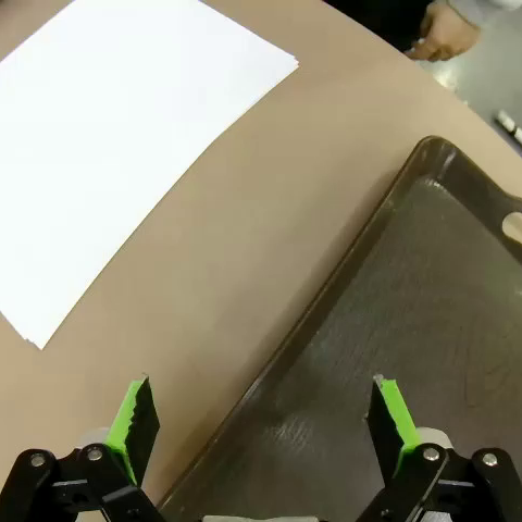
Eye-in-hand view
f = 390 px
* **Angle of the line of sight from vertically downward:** 14 degrees
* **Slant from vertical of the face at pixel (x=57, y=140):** 90 degrees
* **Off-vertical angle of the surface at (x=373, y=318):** 90 degrees
